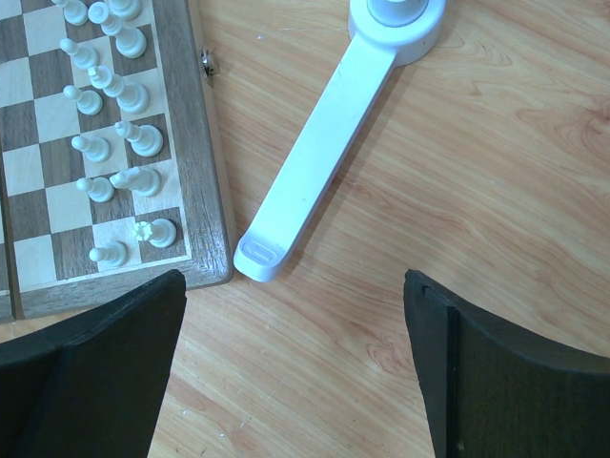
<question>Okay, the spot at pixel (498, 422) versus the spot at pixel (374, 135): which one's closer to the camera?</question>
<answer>the spot at pixel (498, 422)</answer>
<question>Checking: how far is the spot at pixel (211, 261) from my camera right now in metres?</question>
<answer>about 0.253 m</answer>
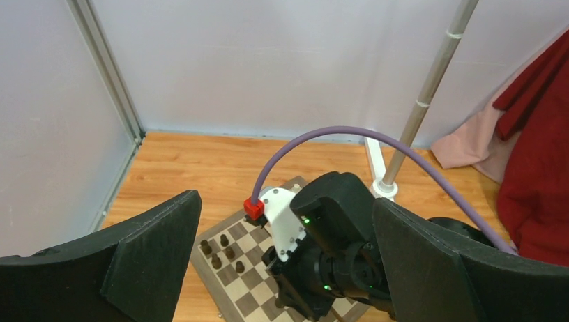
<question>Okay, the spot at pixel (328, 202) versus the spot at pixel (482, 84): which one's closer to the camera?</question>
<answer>the spot at pixel (328, 202)</answer>
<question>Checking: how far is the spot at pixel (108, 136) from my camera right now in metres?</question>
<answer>about 0.687 m</answer>
